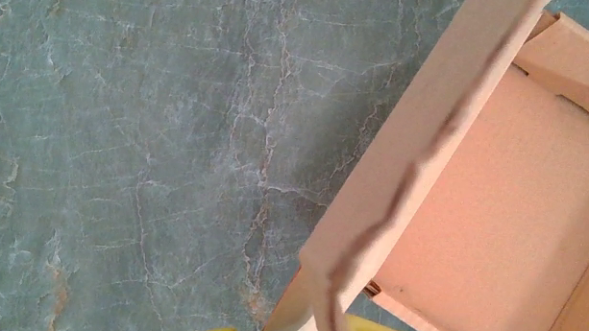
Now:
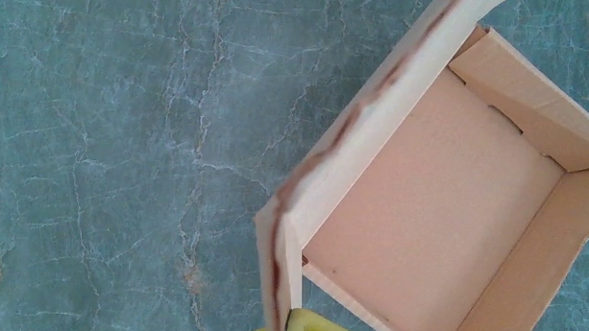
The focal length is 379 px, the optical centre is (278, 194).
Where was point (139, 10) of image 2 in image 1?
[203, 23]
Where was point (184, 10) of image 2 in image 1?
[250, 22]
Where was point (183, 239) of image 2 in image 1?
[247, 264]
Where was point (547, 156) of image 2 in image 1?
out of view
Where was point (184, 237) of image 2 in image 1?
[248, 262]
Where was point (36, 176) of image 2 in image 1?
[100, 197]
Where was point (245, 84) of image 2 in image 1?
[313, 102]
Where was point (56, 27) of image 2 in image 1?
[119, 43]
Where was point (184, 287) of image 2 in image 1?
[247, 314]
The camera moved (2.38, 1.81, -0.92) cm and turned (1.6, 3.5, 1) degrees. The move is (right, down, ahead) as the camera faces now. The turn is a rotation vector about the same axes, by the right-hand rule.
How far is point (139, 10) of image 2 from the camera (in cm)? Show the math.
Match in image 1: (203, 23)
Lens distortion: small
With the camera's turn undone = (203, 23) rotated by (-1.6, -3.5, -1) degrees = (177, 35)
Disparity in x = 177 - 139 = 38 px
Pixels from centre = 177 - 278 = -101 px
Depth = (focal length * move right - pixels from centre * move ahead) / disparity = (379 * 2.38 - (-101) * (-0.92)) / 38 = (902.02 - 92.92) / 38 = 809.1 / 38 = 21.3 cm
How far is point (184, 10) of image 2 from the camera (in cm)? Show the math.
Match in image 1: (250, 22)
Lens distortion: small
With the camera's turn undone = (250, 22) rotated by (-1.6, -3.5, -1) degrees = (224, 34)
Disparity in x = 224 - 184 = 40 px
Pixels from centre = 224 - 278 = -54 px
Depth = (focal length * move right - pixels from centre * move ahead) / disparity = (379 * 2.38 - (-54) * (-0.92)) / 40 = (902.02 - 49.68) / 40 = 852.34 / 40 = 21.3 cm
